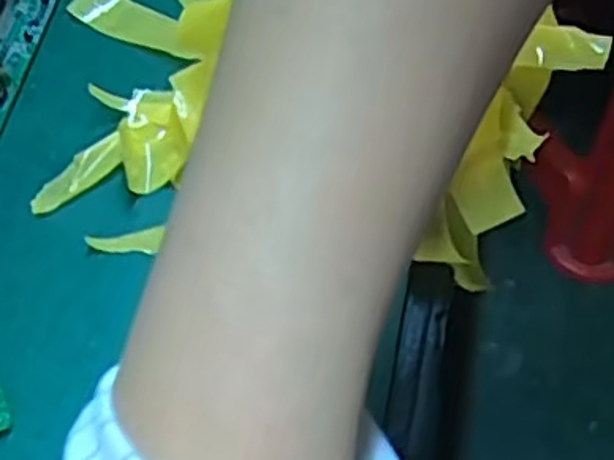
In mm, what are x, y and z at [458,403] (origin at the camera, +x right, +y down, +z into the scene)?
(189, 217, 1152)

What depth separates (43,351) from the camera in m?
0.362

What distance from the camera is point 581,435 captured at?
1.133 meters

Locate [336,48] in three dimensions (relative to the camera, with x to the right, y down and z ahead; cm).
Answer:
(0.5, -3.4, 16.7)

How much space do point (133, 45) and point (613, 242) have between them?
932 millimetres

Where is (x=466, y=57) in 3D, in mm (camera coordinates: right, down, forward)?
(32, -34, 180)

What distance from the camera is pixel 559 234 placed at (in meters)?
1.265

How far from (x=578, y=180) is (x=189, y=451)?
1.110m

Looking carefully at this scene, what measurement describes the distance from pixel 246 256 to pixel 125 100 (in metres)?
0.286

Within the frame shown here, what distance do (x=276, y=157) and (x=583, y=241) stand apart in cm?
115.7

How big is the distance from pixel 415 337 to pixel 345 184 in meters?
0.219

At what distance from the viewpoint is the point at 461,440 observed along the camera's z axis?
111.8 cm

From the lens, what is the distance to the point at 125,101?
430mm

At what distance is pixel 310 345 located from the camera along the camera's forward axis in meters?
0.161

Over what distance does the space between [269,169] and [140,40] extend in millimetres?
319

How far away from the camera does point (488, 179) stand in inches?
16.13

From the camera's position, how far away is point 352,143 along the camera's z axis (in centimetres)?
16.7

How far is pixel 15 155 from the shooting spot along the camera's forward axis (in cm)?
41.8
